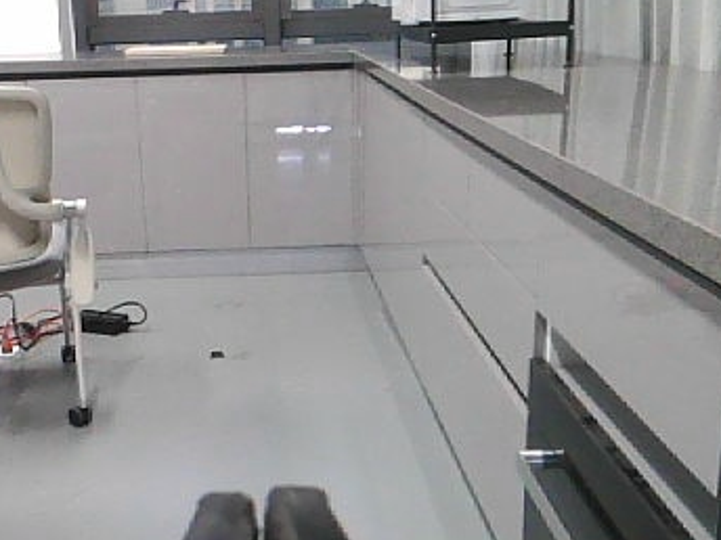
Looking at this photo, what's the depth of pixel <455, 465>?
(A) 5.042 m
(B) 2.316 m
(B) 2.316 m
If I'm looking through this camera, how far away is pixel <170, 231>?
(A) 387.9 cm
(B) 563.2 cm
(A) 387.9 cm
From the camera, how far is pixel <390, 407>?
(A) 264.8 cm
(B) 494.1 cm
(A) 264.8 cm
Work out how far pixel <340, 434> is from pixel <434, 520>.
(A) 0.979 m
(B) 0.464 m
(B) 0.464 m
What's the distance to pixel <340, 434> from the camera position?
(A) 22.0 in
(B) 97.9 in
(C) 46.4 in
(B) 97.9 in
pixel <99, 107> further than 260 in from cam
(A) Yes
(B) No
(B) No
